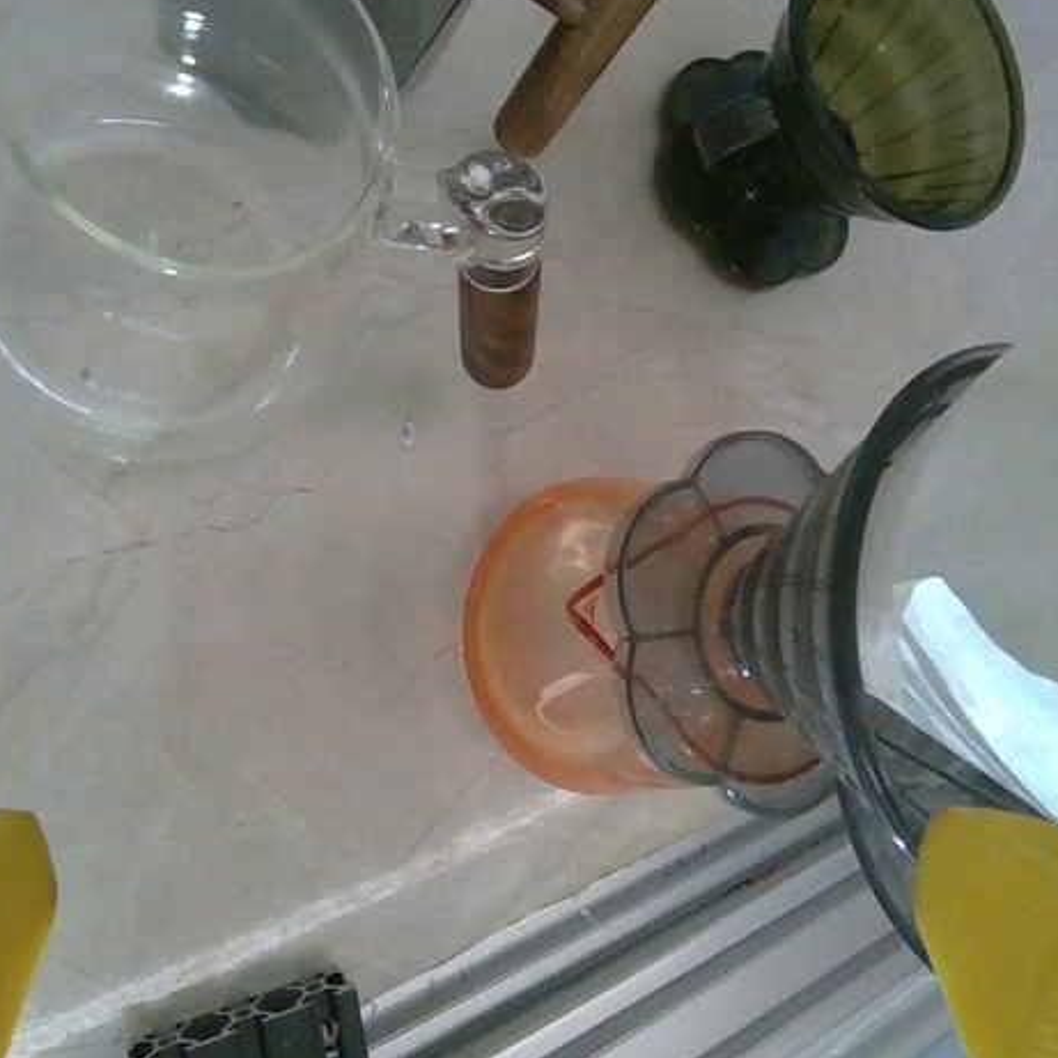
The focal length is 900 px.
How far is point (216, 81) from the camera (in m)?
0.273
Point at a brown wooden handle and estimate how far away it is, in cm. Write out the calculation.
Pixel: (572, 56)
Endpoints: (551, 30), (605, 70)
Apparent size = √((605 − 551)² + (70 − 30)²) = 67 px
True size ≈ 1.9 cm
Depth = focal length × true size ÷ apparent size = 900 × 1.9 ÷ 67 = 25.5 cm
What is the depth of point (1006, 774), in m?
0.144
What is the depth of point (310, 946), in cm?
26.3
